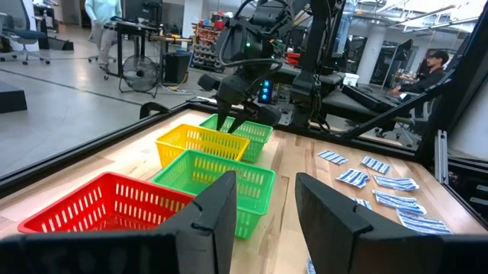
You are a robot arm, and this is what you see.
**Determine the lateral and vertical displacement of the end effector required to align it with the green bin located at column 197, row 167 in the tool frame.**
Move 9.6 cm to the left and 13.8 cm down.

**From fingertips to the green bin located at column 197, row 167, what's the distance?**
The green bin located at column 197, row 167 is 33.5 cm away.

